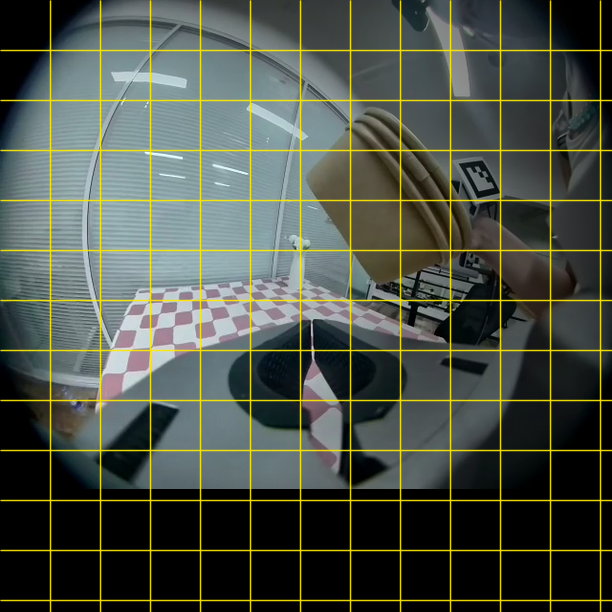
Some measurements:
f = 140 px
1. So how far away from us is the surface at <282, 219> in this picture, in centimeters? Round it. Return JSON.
{"answer_cm": 97}
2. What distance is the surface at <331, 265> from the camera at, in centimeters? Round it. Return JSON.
{"answer_cm": 145}
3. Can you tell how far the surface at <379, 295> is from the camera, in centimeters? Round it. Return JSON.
{"answer_cm": 254}
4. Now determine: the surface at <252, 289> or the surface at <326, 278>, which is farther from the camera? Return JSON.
{"answer": "surface at <326, 278>"}
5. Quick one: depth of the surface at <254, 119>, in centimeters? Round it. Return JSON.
{"answer_cm": 69}
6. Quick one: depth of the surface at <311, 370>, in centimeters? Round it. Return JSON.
{"answer_cm": 31}
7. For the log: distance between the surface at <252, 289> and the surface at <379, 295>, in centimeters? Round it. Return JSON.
{"answer_cm": 257}
